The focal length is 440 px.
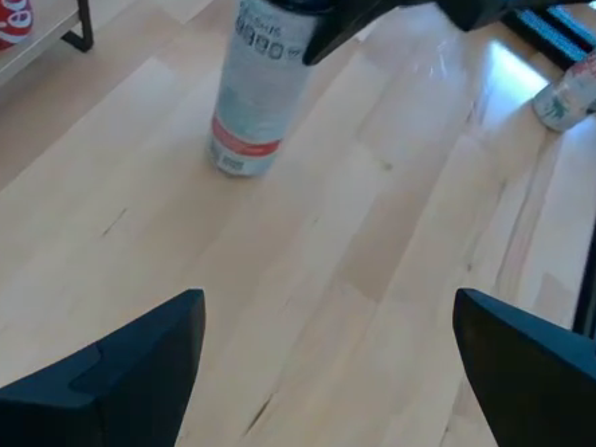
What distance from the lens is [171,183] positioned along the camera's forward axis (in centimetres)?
34.1

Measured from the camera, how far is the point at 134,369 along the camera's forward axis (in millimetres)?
68

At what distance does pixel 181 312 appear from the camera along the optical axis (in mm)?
89

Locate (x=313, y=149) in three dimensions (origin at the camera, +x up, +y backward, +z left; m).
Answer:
(0.067, -0.398, -0.014)

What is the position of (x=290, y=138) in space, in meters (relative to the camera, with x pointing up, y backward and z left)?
(0.076, -0.394, 0.007)

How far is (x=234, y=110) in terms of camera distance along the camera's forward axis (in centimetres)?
29.2

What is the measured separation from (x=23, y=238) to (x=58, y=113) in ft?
0.339

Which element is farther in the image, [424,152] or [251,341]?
[424,152]

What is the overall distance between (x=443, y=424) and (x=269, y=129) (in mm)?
268

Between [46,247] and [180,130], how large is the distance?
0.138m

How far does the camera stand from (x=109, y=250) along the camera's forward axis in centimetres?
30.7

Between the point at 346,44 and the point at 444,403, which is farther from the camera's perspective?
the point at 346,44

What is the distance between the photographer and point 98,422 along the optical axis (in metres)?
0.058

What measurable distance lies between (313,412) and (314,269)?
109 millimetres

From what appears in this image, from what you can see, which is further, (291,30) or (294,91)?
(294,91)

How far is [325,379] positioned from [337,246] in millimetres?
108

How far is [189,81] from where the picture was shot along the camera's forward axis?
0.380 meters

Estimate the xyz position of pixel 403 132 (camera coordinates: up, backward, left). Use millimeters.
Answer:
(92, -443, -106)

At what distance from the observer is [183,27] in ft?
1.306

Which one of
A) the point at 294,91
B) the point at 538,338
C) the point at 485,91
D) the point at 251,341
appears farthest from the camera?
the point at 485,91

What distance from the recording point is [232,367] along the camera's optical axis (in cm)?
30.8

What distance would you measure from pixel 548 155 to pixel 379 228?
0.259 metres

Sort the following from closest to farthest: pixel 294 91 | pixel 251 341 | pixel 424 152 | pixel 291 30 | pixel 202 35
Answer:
pixel 291 30
pixel 294 91
pixel 251 341
pixel 202 35
pixel 424 152
